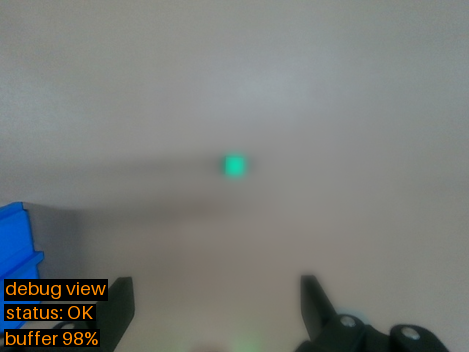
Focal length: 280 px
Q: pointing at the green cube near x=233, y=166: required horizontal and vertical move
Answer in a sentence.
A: Move 0.9 cm to the right and 3.4 cm up.
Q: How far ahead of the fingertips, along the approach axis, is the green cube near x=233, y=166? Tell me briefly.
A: 41.2 cm ahead.
